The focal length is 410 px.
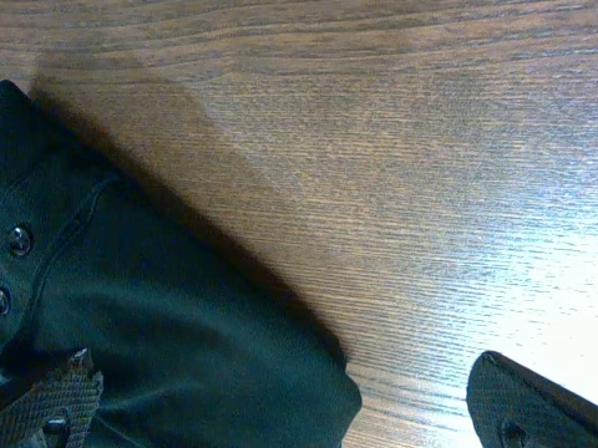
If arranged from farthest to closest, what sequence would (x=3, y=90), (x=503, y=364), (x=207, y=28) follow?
(x=3, y=90) → (x=207, y=28) → (x=503, y=364)

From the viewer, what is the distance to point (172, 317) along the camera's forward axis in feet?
0.573

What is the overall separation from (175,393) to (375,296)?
103 mm

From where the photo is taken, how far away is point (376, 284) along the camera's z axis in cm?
18.4

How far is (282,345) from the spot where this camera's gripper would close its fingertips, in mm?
87

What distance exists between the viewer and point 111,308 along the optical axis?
174mm

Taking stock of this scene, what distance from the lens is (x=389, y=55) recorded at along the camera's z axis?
0.147 meters

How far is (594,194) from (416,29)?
0.280 ft

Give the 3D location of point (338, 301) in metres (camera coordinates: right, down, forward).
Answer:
(0.019, 0.037, 0.193)

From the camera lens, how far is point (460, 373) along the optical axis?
18.8 cm

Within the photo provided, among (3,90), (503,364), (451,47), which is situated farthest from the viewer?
(3,90)

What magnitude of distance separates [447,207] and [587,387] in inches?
3.88

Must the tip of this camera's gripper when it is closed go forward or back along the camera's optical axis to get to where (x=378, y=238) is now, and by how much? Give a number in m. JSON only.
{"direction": "forward", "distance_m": 0.080}

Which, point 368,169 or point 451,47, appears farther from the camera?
point 368,169

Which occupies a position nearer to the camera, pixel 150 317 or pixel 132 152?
pixel 150 317

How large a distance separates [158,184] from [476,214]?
145 millimetres

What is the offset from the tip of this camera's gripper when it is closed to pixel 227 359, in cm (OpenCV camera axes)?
(-2.8, 2.6, 8.5)

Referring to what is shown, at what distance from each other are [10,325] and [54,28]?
0.457ft

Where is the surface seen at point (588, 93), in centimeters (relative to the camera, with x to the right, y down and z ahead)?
(9.4, -4.2, 13.4)

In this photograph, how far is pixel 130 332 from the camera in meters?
0.177

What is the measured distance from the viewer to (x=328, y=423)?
192 millimetres

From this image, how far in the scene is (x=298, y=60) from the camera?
0.157 m

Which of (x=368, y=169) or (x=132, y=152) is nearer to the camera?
(x=368, y=169)

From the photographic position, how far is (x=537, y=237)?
0.156 m

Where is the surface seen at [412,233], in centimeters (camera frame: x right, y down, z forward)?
(4.7, 0.4, 17.0)

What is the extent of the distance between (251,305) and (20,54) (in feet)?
0.555

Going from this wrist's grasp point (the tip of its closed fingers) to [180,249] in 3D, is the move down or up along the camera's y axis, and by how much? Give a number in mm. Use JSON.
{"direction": "up", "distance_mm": 23}
